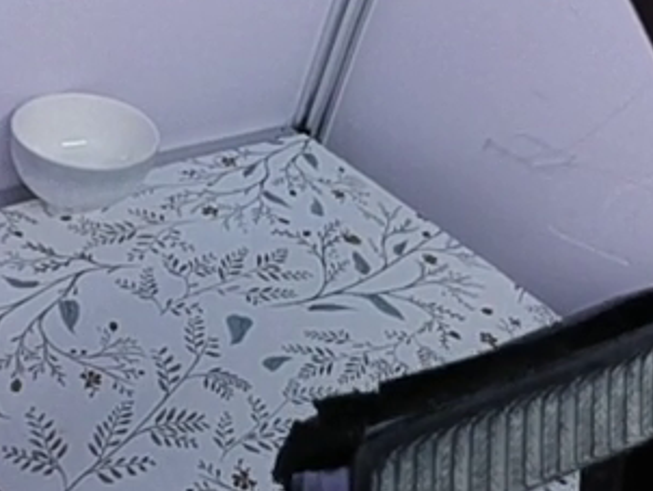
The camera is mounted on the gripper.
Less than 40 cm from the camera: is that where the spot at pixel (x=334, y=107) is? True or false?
False
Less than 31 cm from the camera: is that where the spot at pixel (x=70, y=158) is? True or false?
False
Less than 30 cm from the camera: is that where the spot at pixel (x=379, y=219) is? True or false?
False
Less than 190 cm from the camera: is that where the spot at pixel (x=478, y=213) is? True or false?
True
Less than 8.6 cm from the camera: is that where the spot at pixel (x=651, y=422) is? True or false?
True
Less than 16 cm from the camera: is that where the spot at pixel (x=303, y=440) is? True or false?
True
